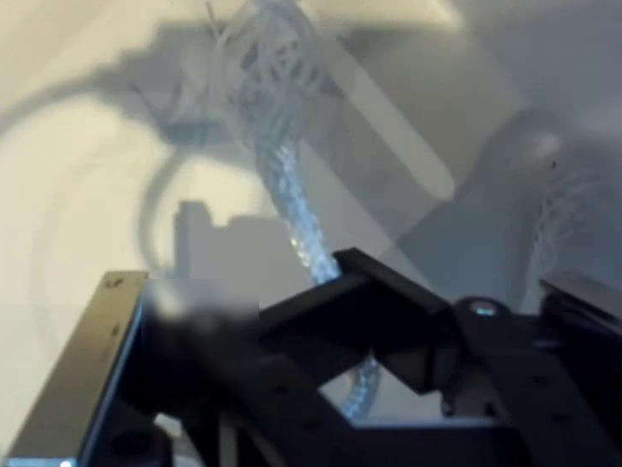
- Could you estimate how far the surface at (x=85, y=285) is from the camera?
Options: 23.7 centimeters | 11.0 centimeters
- 23.7 centimeters
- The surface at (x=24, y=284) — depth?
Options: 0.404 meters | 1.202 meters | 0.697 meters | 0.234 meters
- 0.234 meters
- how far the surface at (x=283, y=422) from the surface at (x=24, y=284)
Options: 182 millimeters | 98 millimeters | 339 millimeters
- 182 millimeters
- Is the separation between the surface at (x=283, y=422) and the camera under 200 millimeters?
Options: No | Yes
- Yes
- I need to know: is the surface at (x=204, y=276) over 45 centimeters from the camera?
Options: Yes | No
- No
